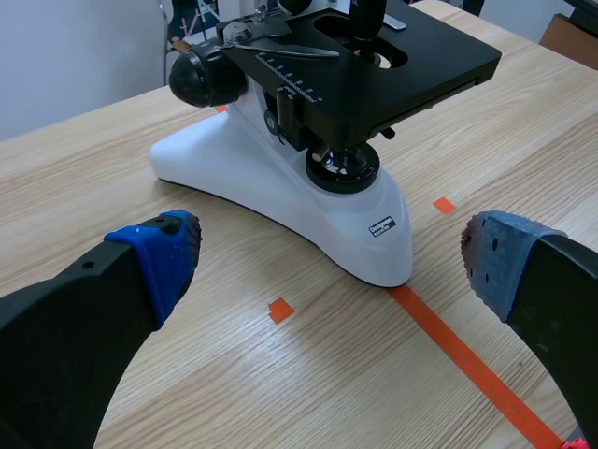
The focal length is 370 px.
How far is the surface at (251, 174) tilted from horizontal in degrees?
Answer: 36 degrees
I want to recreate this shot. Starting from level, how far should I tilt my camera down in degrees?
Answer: 52 degrees
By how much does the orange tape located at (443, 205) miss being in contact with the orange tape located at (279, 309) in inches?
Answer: 8 inches
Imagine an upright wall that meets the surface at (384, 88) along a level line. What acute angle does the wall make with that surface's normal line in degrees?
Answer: 2 degrees
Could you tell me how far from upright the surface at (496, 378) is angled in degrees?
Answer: 90 degrees
